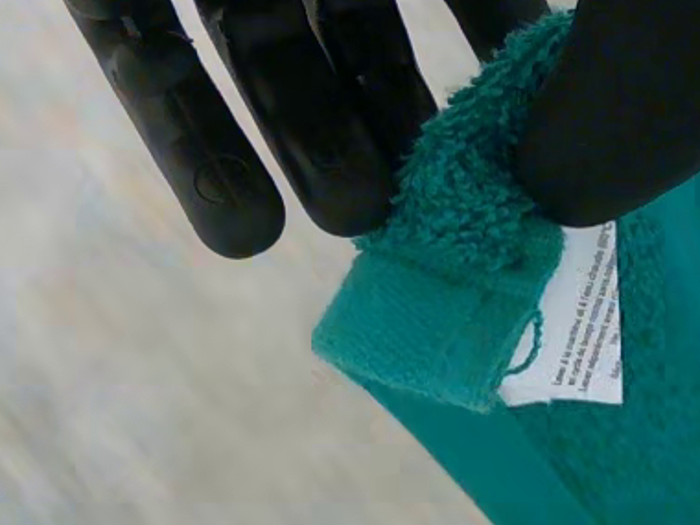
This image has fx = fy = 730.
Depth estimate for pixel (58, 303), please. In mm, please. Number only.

546

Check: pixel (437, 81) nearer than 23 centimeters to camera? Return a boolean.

false

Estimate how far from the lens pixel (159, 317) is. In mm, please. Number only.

540

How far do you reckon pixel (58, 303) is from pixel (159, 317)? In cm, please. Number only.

7.4

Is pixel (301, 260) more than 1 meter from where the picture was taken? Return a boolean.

false

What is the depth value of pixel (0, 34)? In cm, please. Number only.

57.3

